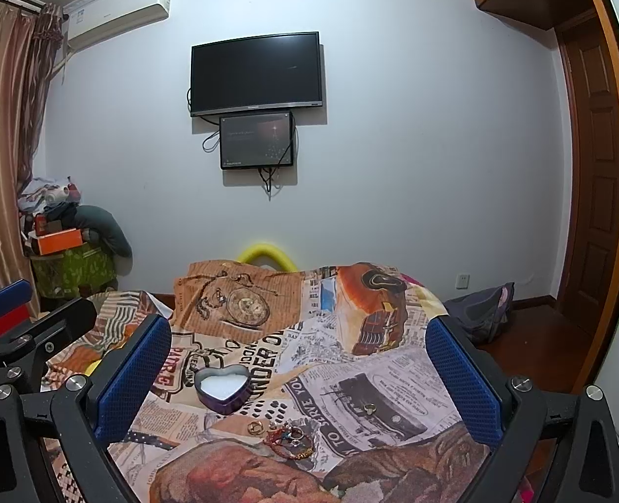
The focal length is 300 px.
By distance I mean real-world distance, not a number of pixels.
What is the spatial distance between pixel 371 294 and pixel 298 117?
1.079 metres

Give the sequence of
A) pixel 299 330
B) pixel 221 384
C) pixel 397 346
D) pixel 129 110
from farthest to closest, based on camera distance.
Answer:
pixel 129 110, pixel 299 330, pixel 397 346, pixel 221 384

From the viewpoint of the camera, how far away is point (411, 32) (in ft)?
4.454

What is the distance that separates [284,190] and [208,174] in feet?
1.466

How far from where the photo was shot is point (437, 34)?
134.8 cm

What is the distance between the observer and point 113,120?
5.037 feet

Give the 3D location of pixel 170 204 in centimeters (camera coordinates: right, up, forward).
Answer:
(-83.3, 27.5, 166.8)

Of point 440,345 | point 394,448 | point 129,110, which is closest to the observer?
point 440,345

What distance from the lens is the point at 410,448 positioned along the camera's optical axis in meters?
0.314

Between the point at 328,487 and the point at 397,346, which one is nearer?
the point at 328,487

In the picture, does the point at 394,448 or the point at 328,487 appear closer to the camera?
the point at 328,487

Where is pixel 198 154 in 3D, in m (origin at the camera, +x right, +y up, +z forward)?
(-0.632, 0.548, 1.591)

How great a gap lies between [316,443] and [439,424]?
17.6 centimetres

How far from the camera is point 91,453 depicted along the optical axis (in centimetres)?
4.5

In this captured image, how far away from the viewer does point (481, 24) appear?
1.296 metres

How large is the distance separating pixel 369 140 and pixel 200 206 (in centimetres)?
102.6

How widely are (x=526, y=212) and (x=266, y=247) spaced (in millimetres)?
1680

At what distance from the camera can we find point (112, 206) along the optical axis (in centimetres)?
167.8

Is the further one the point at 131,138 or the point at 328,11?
the point at 131,138

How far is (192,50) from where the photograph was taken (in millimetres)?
1360

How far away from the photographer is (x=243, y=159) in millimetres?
1522

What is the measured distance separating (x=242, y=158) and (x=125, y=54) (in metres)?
1.181

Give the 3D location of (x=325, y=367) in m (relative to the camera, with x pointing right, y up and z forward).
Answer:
(0.030, -0.206, 0.511)
